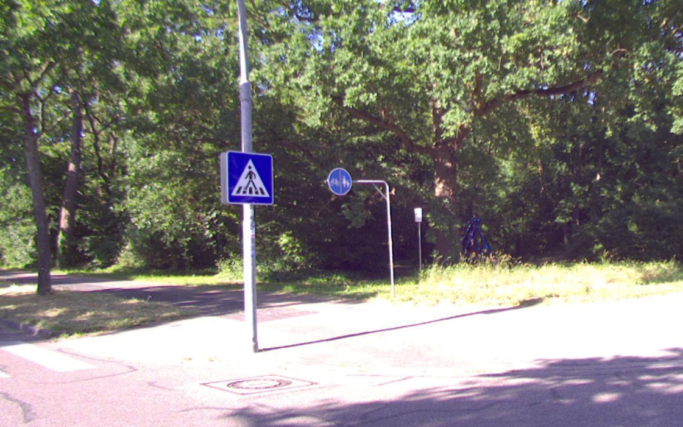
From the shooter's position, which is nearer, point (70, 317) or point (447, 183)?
point (70, 317)

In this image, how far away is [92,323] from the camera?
42.1ft

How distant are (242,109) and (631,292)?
447 inches

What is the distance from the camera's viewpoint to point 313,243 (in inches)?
903

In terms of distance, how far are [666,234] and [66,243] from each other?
32.6 m

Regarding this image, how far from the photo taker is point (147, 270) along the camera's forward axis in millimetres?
29611

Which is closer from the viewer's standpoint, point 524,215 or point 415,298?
point 415,298

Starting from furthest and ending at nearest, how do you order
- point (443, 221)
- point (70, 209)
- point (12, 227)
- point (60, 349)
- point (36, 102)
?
point (12, 227) → point (70, 209) → point (443, 221) → point (36, 102) → point (60, 349)

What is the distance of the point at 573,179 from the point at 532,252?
6.16 meters

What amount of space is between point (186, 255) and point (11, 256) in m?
20.3

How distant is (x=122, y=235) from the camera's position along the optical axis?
36346mm

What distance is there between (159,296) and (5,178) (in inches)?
1066

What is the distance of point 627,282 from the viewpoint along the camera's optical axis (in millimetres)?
16777

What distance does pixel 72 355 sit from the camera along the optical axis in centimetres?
990

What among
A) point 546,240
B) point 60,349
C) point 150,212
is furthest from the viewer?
point 546,240

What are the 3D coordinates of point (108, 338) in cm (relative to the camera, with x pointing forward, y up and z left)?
(1147, -219, 411)

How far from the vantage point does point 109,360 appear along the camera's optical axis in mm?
9374

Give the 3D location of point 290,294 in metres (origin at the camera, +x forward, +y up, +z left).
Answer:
(17.86, -2.27, 1.42)

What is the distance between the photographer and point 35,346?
35.4ft

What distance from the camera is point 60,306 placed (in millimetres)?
16289

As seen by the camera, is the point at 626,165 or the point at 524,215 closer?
the point at 626,165

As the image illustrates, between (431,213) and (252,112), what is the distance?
9.40 meters

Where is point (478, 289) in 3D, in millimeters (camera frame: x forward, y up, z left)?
(16736, -2074, -3882)
